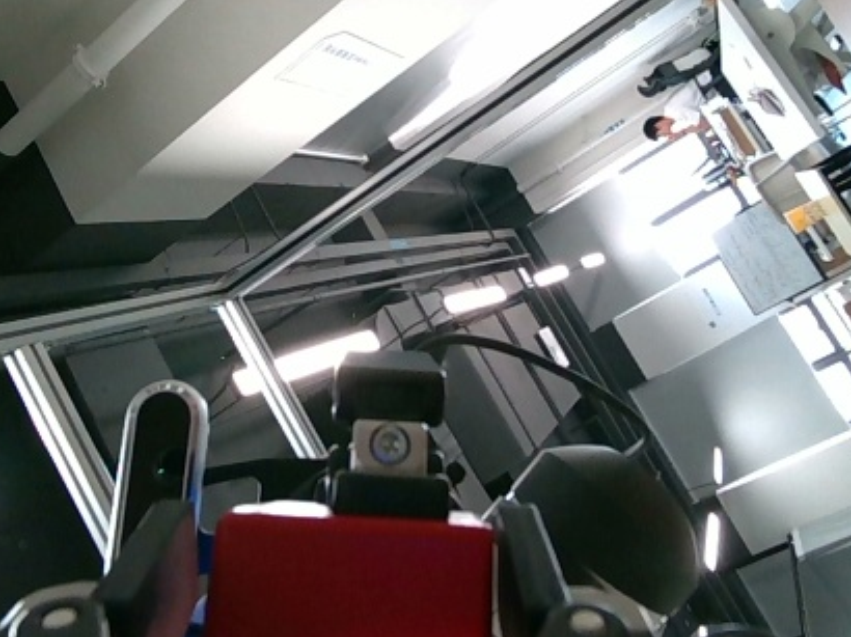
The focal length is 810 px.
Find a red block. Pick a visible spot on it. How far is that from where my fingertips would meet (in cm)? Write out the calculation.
Where the fingertips would meet: pixel (350, 544), depth ≈ 16.4 cm
Red block: pixel (345, 621), depth ≈ 13.7 cm
Ahead = object depth - fingertip depth = 13.7 - 16.4 = -2.7 cm
Right of the fingertips ≈ 0.1 cm
Down from the fingertips ≈ 0.4 cm
Distance = sqrt(ahead^2 + right^2 + down^2) = sqrt((-2.7)^2 + 0.1^2 + 0.4^2) = 2.7 cm
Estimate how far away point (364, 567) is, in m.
0.14
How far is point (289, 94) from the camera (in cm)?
346.4
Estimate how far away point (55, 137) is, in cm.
358.2
